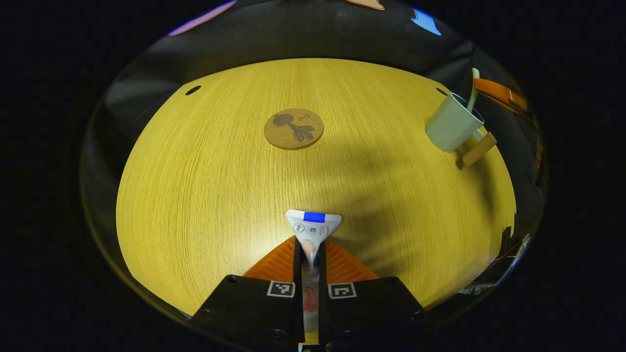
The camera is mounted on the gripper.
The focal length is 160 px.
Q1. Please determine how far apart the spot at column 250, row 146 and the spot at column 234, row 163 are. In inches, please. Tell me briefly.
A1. Best guess: 1.4 in.

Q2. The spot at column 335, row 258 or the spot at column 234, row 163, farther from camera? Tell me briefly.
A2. The spot at column 234, row 163 is deeper.

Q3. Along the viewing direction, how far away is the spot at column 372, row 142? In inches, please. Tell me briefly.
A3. Close to 8.1 in.

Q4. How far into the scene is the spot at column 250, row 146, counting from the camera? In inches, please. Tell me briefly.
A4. The spot at column 250, row 146 sits about 7.8 in away.

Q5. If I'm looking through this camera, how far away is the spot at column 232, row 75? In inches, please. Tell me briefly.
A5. 12.5 in.

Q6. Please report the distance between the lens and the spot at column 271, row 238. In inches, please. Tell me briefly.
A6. Depth: 5.8 in.

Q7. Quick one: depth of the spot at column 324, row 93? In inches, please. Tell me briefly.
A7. Around 10.3 in.

